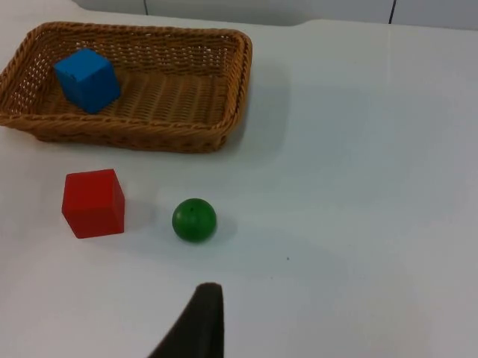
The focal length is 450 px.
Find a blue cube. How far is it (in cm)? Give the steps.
Pixel: (86, 78)
Edges: (73, 53), (104, 106)
Apparent size = sqrt((104 - 73)^2 + (106 - 53)^2) = 61 px
Real size: about 7.2 cm
Depth = focal length * real size / apparent size = 450 * 7.2 / 61 = 53.1 cm
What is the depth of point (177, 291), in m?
0.426
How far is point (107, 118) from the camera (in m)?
0.494
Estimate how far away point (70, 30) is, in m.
0.613
